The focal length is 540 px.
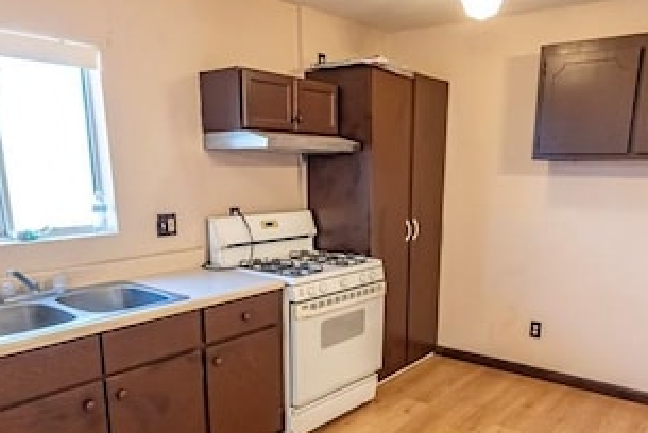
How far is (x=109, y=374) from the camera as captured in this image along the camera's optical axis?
200cm

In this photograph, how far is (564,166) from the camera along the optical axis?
3.38 metres

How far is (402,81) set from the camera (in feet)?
11.3

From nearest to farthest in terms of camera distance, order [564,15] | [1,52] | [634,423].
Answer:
[1,52]
[634,423]
[564,15]

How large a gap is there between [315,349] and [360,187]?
105 cm

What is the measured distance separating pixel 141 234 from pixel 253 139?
736 mm

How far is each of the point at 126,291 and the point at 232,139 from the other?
0.94m

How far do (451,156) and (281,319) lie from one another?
1.89 m

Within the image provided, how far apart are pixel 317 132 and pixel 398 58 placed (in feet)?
4.44

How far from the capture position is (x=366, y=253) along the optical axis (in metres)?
3.34

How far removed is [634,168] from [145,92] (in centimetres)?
269

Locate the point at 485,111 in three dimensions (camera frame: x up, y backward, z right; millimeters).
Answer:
(673, -3716, 1094)

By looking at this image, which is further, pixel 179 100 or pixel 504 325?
pixel 504 325

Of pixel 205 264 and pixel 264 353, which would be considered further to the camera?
pixel 205 264

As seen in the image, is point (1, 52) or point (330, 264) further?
point (330, 264)

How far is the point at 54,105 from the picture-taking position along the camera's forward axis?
2577 mm

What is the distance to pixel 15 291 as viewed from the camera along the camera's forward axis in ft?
7.59

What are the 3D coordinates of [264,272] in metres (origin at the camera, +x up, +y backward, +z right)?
(-0.32, -2.88, -0.30)

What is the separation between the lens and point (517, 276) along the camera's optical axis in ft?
11.9

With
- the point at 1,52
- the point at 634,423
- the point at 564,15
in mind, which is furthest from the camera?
the point at 564,15

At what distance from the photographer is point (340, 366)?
9.69 ft

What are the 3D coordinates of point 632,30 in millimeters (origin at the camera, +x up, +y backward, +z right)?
(1019, -3138, 1745)

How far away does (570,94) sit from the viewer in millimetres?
3121
